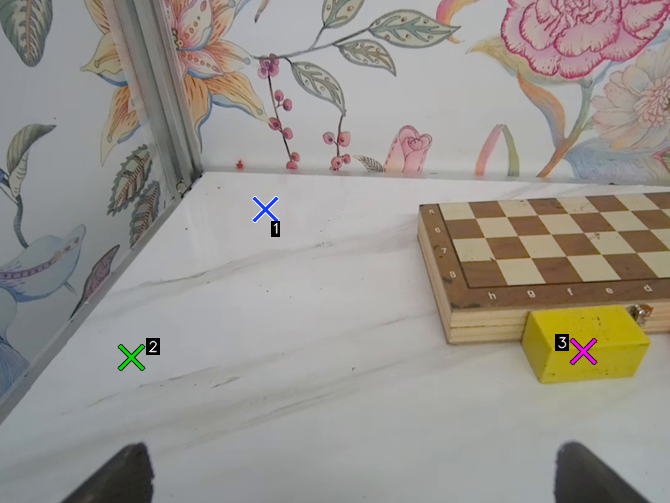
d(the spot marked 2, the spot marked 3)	28.6 cm
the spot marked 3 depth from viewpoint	23.8 cm
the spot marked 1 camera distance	42.2 cm
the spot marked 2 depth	29.2 cm
